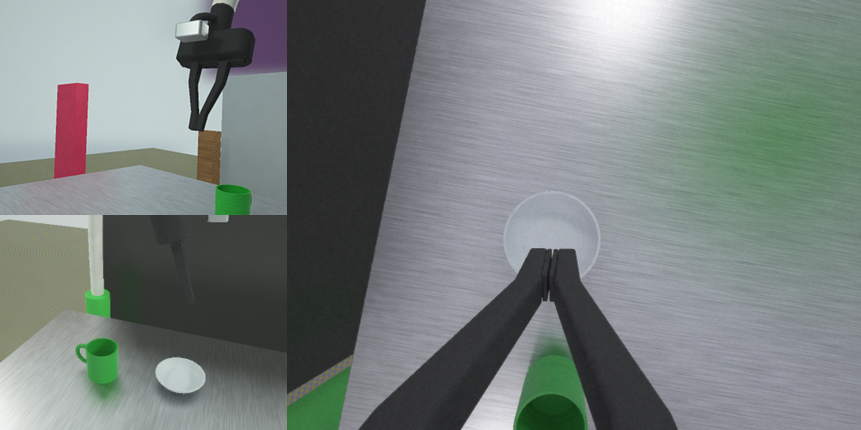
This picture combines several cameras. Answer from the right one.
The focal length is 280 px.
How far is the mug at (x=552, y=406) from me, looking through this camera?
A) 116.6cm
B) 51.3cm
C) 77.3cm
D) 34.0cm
D)
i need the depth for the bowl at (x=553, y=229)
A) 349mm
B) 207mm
A)
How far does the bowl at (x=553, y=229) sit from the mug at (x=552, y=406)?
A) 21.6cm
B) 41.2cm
A)
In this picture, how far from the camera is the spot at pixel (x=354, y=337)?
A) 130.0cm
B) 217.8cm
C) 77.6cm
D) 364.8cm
C)
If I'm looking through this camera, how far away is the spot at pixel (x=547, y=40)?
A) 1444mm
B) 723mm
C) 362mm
C)
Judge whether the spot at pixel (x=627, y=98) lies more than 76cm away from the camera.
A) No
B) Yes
A)
